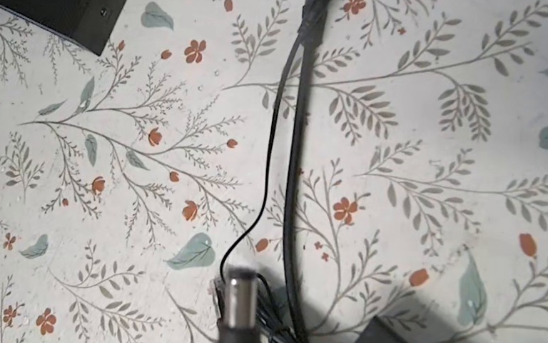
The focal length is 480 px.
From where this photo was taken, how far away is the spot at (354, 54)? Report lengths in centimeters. Roughly 27.9 cm
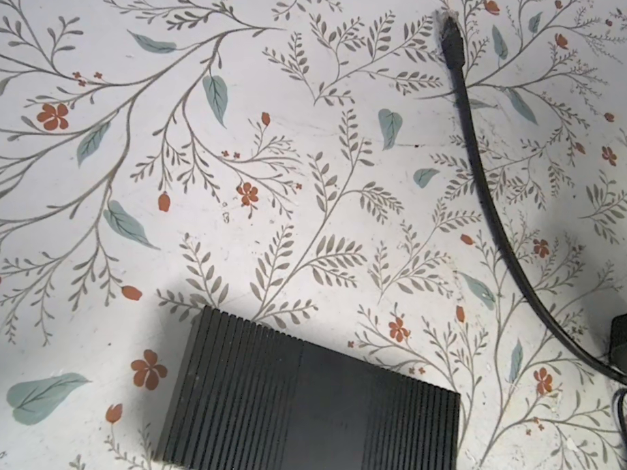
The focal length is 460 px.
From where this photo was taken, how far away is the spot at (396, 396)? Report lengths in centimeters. Roughly 22.4 cm
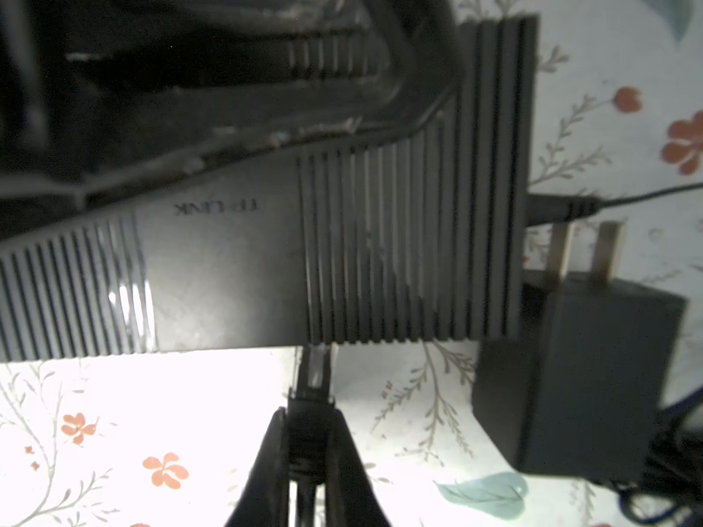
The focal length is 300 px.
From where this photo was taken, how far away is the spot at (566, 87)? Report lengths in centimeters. Roughly 9.4 cm
